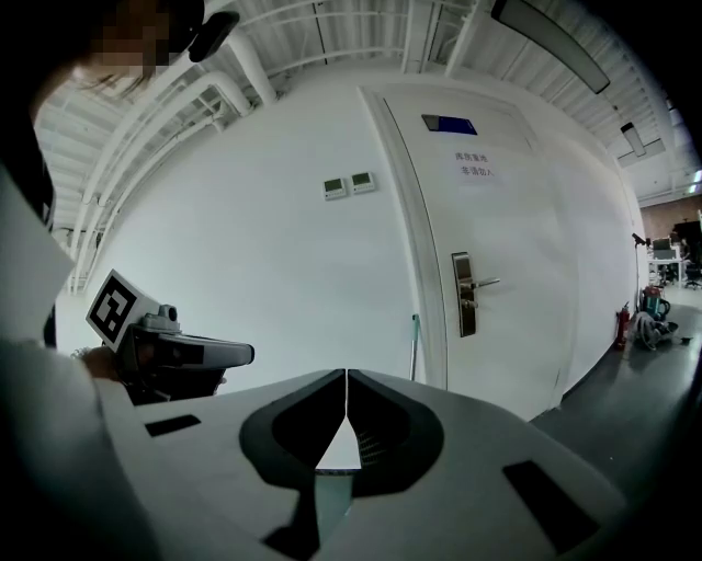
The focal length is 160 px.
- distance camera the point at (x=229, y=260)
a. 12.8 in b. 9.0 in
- a. 12.8 in
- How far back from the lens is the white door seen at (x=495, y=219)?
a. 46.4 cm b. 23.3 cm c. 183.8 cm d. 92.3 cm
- b. 23.3 cm
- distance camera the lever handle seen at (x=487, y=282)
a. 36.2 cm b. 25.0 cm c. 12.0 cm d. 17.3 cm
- b. 25.0 cm
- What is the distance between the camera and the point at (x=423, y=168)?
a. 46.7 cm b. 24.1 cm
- b. 24.1 cm
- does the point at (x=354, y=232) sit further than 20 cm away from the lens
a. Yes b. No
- a. Yes
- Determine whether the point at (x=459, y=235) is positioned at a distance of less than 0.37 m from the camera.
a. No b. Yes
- b. Yes
